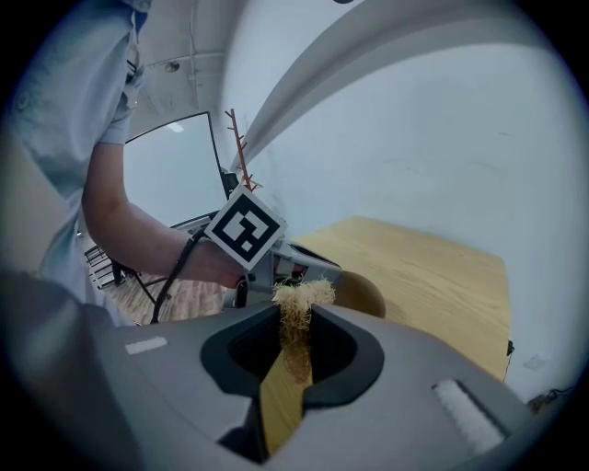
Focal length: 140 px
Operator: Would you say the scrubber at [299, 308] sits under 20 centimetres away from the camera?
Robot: Yes.
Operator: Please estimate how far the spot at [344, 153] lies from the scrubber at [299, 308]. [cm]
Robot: 64.1 centimetres.
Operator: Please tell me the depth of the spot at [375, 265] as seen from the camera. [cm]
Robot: 29.3 centimetres.
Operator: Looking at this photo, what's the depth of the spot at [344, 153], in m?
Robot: 0.539 metres.
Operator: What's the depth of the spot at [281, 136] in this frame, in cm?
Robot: 88.5 centimetres.
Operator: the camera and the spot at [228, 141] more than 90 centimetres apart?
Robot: Yes.
